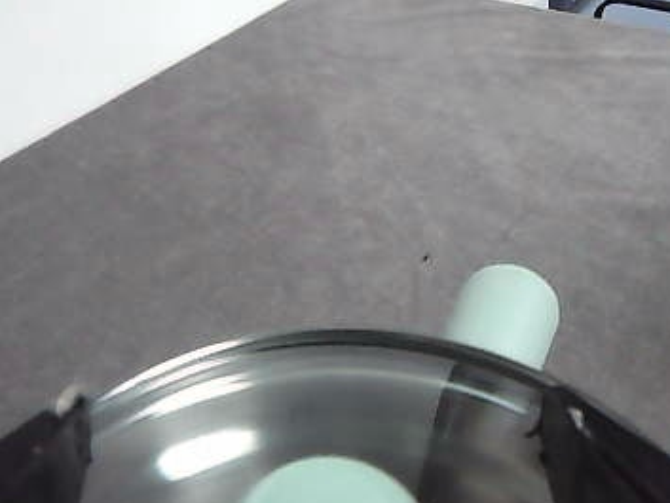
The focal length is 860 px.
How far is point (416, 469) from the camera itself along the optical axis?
19.8cm

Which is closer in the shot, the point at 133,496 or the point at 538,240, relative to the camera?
the point at 133,496

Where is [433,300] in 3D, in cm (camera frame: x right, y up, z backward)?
(5.1, -2.5, -44.4)

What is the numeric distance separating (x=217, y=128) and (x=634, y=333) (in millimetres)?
305

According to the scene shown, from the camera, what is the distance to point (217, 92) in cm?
63.2

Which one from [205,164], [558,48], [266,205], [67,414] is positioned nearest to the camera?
[67,414]

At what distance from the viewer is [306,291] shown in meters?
0.45

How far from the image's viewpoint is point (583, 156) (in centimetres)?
55.2

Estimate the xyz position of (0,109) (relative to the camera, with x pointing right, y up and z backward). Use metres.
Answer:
(-0.215, 0.092, -0.547)

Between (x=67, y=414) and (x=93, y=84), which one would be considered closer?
(x=67, y=414)

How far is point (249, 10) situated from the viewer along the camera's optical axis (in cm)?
73.1

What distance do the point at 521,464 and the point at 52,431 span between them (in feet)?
0.39

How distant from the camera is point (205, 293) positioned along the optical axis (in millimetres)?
450

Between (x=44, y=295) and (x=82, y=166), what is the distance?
0.13 meters

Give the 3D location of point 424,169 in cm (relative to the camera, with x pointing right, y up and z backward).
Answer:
(5.6, 5.2, -54.2)

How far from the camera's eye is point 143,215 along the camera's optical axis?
1.666 feet

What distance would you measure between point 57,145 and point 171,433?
42.1 centimetres

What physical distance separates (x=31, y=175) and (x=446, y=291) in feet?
0.91

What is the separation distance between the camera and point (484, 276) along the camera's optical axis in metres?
0.27

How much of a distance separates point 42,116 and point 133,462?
1.431 ft

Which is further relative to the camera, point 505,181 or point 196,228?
point 505,181

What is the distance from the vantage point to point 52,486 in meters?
0.11

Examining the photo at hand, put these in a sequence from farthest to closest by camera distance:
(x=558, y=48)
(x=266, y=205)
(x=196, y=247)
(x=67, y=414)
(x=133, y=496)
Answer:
(x=558, y=48) > (x=266, y=205) > (x=196, y=247) > (x=133, y=496) > (x=67, y=414)
